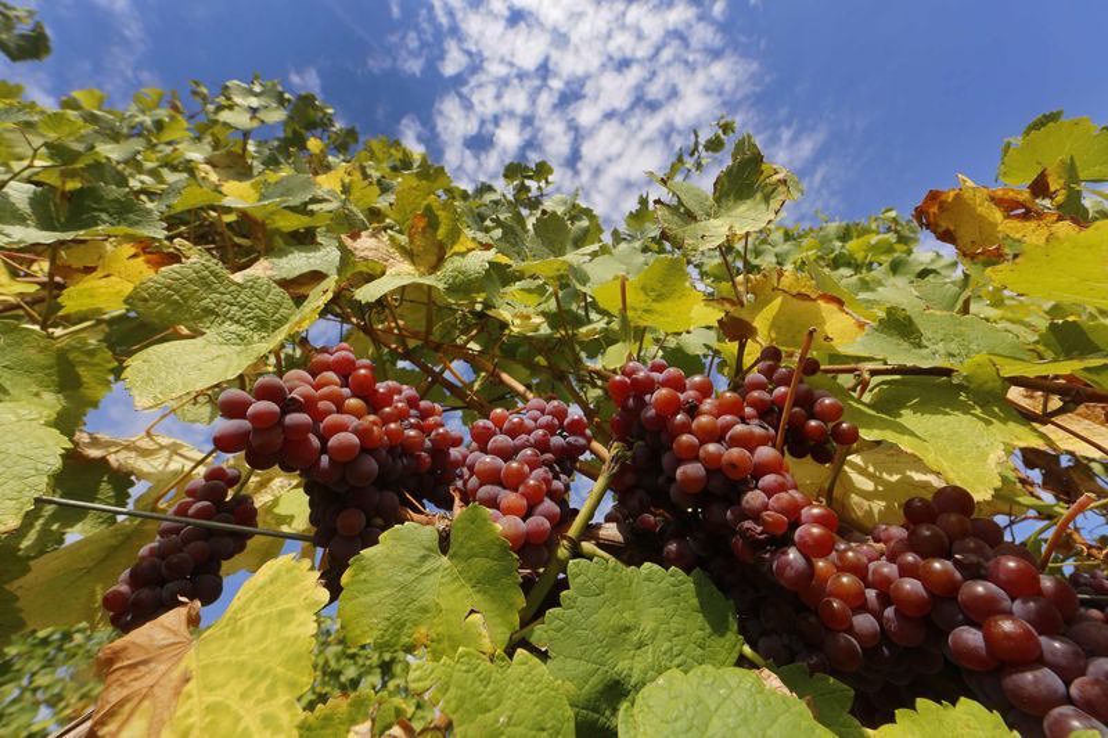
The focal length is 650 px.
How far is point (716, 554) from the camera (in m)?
0.298
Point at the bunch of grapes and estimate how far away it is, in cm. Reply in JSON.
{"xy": [344, 446], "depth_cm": 30.1}
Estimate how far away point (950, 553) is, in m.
0.265
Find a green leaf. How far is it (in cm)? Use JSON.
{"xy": [945, 427], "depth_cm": 33.2}
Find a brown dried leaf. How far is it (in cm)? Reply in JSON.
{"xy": [988, 219], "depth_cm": 40.4}
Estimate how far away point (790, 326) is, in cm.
33.9
